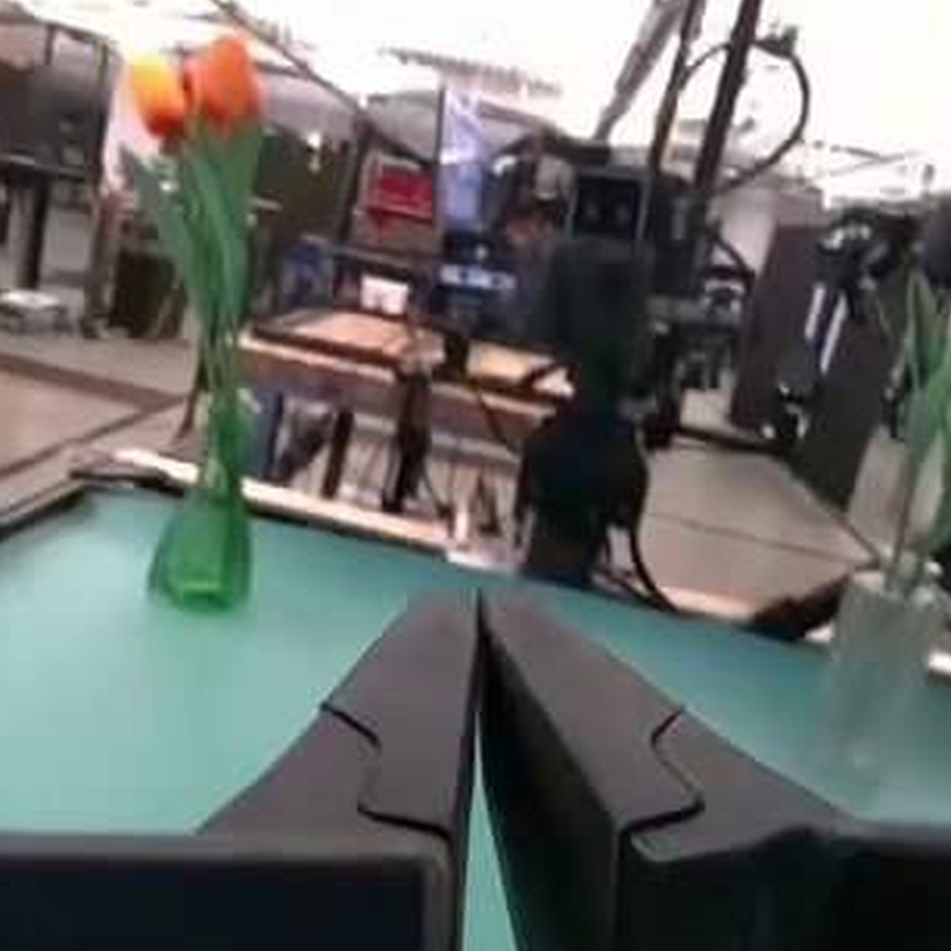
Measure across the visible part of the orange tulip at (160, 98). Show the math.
Real size ≈ 4.9 cm
Edge pixels: (140, 58), (179, 136)
Size in pixels = √((179 - 140)² + (136 - 58)²) = 87 px
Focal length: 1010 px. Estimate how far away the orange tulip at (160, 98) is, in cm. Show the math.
Depth = focal length × real size / size in pixels = 1010 × 4.9 / 87 = 56.9 cm
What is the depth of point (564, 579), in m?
0.734
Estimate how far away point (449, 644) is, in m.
0.086
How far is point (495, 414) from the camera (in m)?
1.738
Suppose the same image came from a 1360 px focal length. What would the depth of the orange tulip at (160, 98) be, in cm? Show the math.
Depth = focal length × real size / size in pixels = 1360 × 4.9 / 87 = 76.6 cm
